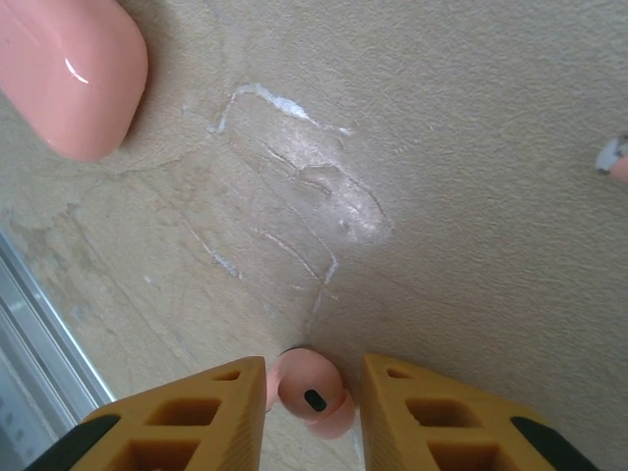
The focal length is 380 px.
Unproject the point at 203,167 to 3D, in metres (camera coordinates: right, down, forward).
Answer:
(-0.030, -0.018, 0.103)

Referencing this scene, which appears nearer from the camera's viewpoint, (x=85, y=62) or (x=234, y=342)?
(x=85, y=62)

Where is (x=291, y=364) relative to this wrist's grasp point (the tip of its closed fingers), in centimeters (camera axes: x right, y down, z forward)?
(-0.7, -0.4, -0.2)

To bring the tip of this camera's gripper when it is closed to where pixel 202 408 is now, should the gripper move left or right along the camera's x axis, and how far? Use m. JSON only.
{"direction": "left", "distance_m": 0.022}

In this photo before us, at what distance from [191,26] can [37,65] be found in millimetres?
40

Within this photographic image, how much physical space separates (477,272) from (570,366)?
0.077ft

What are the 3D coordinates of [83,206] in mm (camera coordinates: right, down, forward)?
(-83, -10, 136)

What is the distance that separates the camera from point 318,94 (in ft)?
0.27

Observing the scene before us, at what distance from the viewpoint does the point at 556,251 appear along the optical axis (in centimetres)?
6.6

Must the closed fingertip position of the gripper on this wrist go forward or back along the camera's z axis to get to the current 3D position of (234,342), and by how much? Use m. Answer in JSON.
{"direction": "forward", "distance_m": 0.021}

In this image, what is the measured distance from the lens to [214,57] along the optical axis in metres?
0.09

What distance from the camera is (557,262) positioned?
0.07 metres

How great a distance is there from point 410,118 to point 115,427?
7.4 cm

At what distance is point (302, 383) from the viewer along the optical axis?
0.286 feet

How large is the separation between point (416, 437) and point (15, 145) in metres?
0.17

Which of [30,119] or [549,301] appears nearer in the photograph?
[549,301]

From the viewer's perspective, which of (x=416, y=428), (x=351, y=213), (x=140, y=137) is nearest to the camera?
(x=416, y=428)

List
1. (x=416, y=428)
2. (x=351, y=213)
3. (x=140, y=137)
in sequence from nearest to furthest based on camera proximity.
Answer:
(x=416, y=428) → (x=351, y=213) → (x=140, y=137)

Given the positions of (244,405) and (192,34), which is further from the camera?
(192,34)

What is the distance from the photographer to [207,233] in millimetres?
108

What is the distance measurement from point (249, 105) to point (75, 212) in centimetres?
9.1

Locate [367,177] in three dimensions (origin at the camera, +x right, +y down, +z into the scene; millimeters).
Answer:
(11, -12, 80)

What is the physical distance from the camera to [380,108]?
0.248ft

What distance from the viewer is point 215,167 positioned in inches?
3.96

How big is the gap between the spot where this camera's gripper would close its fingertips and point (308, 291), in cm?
2.2

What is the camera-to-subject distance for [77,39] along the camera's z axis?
0.09 m

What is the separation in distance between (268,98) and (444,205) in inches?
1.81
